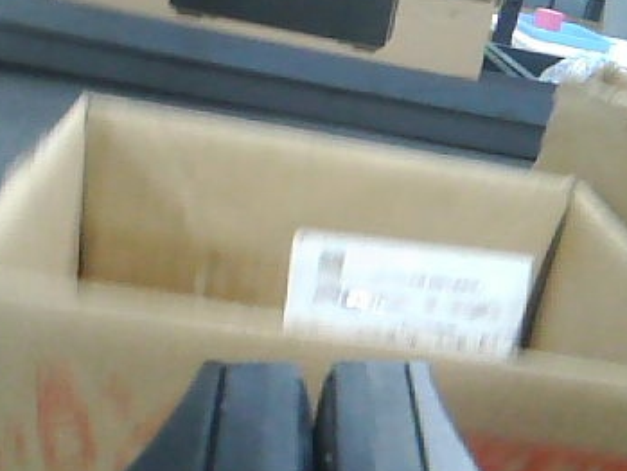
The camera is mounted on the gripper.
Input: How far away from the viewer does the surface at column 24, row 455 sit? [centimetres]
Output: 22.7 centimetres
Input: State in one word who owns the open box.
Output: Unknown
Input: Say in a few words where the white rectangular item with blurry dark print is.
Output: Inside the open box
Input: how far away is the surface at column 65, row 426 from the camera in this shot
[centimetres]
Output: 22.3 centimetres
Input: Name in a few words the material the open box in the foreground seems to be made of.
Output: Brown cardboard
